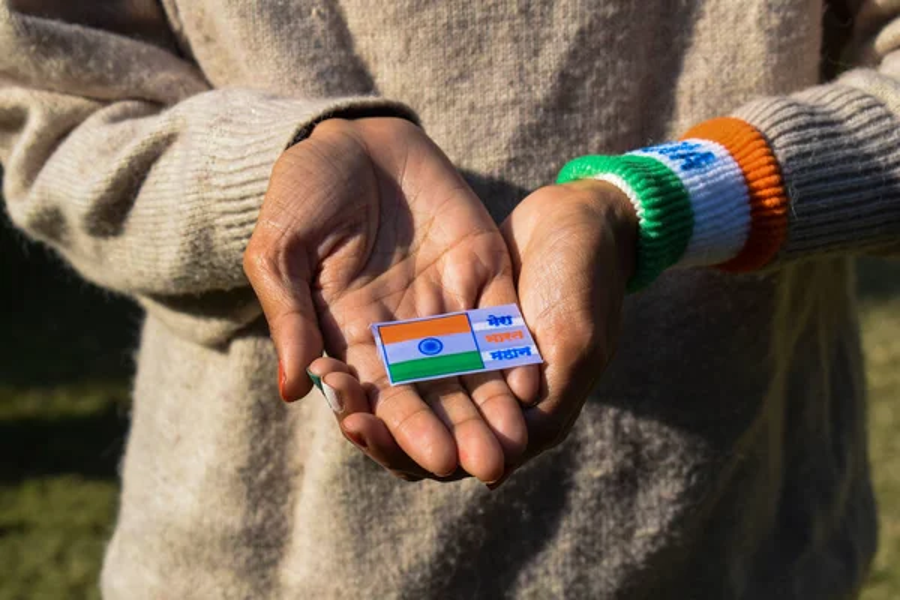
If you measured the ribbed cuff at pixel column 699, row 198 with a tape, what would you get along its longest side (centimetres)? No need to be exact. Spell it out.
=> nine centimetres
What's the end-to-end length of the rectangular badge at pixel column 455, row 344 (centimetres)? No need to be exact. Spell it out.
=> six centimetres
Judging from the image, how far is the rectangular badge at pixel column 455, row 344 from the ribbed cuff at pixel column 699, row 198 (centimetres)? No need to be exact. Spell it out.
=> eleven centimetres
